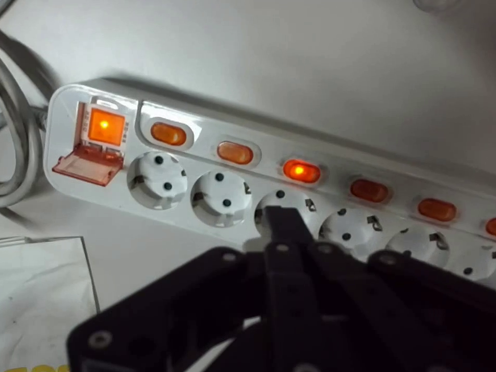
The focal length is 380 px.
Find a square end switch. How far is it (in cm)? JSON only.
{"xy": [106, 127], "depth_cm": 23.8}
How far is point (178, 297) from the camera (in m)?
0.100
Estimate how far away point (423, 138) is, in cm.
25.1
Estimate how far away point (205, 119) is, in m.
0.230
